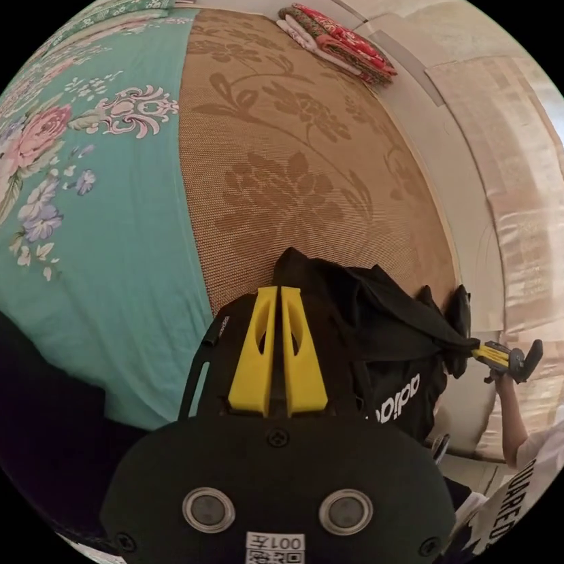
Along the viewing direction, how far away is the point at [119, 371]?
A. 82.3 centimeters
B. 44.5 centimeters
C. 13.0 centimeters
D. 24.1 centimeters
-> C. 13.0 centimeters
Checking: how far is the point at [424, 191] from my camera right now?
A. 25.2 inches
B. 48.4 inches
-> A. 25.2 inches
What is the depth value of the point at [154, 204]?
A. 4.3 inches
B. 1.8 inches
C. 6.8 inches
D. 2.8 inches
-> C. 6.8 inches
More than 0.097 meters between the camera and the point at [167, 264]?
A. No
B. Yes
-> B. Yes
